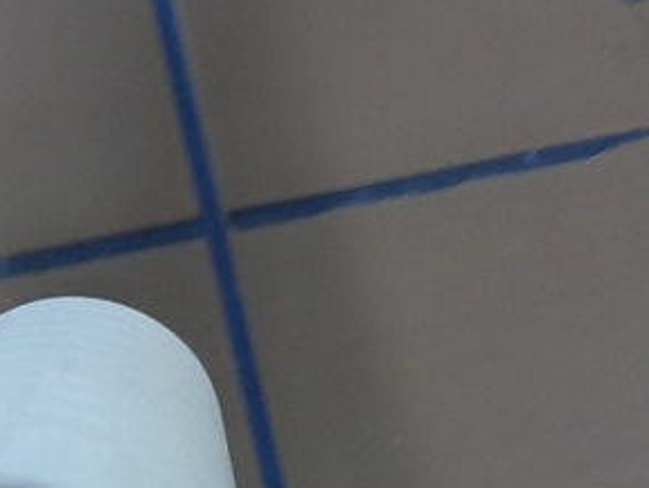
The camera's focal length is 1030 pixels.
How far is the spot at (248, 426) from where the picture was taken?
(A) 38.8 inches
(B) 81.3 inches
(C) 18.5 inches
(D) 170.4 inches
(C)
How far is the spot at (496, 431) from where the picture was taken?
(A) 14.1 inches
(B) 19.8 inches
(B)
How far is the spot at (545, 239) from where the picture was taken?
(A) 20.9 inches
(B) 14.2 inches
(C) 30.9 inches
(A)
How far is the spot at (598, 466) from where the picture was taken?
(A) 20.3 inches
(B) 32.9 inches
(A)
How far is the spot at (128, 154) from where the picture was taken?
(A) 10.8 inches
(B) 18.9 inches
(B)
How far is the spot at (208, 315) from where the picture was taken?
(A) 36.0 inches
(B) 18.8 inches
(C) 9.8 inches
(B)
